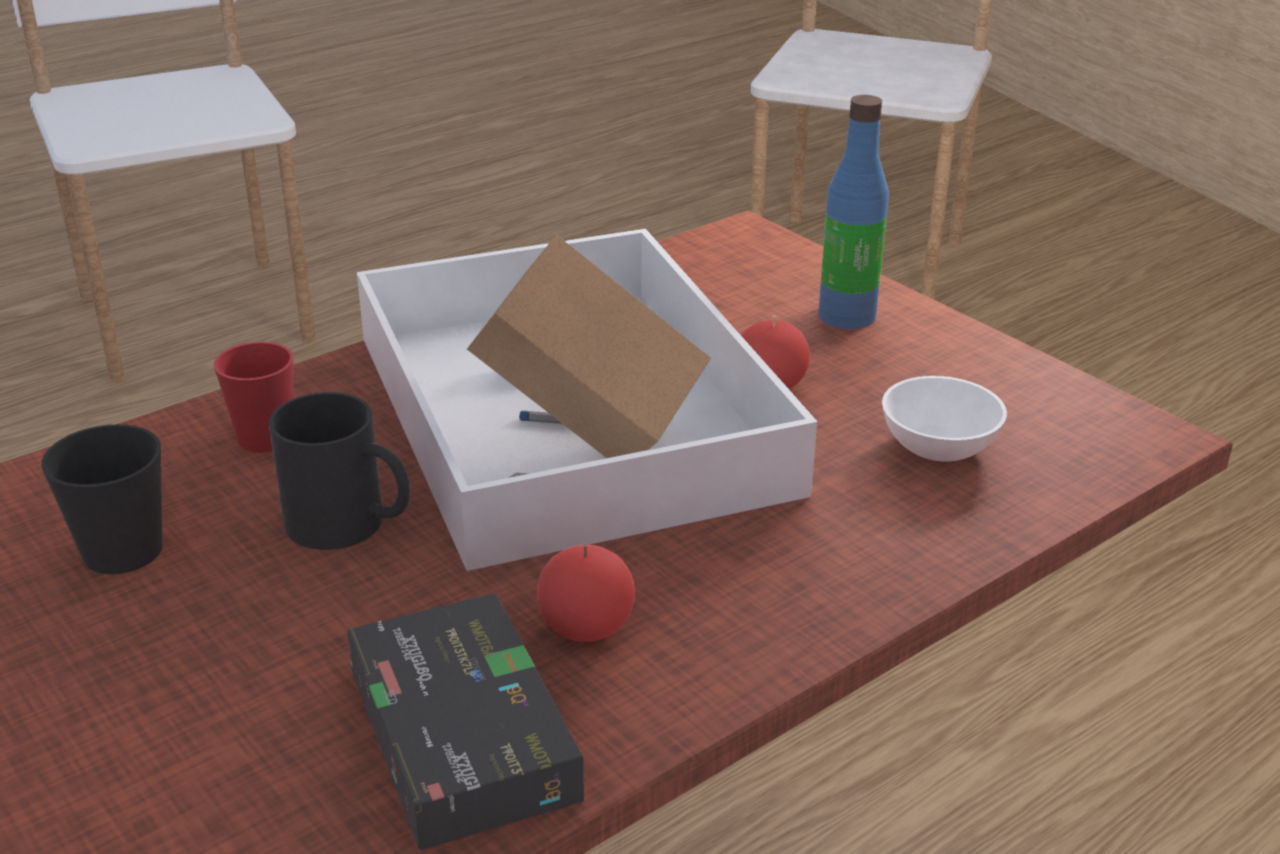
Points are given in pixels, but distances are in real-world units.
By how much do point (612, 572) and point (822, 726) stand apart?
112.0cm

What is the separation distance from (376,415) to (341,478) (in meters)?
0.21

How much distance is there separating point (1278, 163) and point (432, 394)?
9.022 feet

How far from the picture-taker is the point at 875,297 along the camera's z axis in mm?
1514

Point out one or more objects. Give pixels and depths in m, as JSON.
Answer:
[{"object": "box", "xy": [463, 720], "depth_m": 0.974}]

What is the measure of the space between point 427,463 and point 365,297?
242 millimetres

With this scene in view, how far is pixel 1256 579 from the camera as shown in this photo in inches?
94.71

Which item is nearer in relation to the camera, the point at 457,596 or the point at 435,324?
the point at 457,596

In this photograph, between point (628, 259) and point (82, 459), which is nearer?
point (82, 459)

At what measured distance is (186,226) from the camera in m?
3.52

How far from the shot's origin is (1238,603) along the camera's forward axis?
235.3 centimetres

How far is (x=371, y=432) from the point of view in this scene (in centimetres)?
118.0

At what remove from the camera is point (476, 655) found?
102.8 centimetres

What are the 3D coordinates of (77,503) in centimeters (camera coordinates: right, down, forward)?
(-42.2, 5.7, 112.1)

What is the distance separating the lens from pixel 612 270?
5.070 ft

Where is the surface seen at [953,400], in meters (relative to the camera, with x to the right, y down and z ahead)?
(0.285, -0.024, 1.355)

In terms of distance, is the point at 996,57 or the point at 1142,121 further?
the point at 996,57

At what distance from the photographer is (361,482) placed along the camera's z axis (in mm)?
1181
